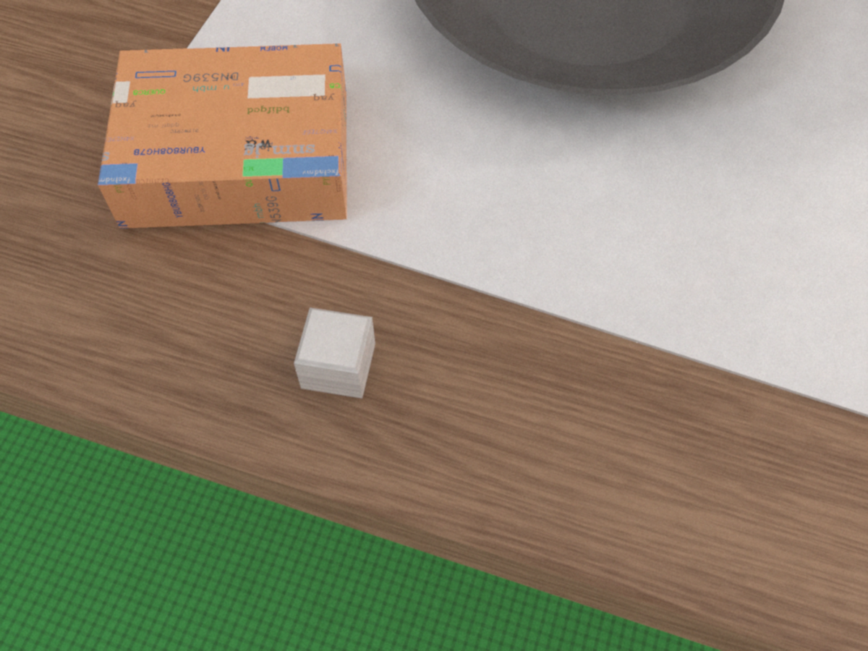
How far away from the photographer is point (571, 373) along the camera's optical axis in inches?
12.67

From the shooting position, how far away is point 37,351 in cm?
32.6

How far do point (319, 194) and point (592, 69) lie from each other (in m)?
0.130

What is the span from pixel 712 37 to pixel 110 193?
248mm

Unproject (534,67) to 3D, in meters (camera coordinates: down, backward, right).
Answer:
(-0.104, -0.374, 0.041)

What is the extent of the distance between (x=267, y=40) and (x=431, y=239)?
126 millimetres

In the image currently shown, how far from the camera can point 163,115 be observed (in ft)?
1.120

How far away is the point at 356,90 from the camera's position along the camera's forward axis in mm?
385

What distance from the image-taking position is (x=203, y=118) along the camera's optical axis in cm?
34.1

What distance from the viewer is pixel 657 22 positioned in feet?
1.310

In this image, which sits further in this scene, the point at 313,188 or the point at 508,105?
the point at 508,105

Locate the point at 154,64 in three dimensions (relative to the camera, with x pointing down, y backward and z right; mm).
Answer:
(-100, -354, -107)

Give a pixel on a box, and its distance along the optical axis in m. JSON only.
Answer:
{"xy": [226, 136], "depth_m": 0.336}

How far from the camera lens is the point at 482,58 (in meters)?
0.361

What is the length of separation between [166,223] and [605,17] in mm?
206

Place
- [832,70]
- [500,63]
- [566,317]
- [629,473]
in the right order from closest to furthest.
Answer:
[629,473], [566,317], [500,63], [832,70]

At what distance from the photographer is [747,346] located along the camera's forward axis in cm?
32.6

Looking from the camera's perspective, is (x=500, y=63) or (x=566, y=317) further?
(x=500, y=63)
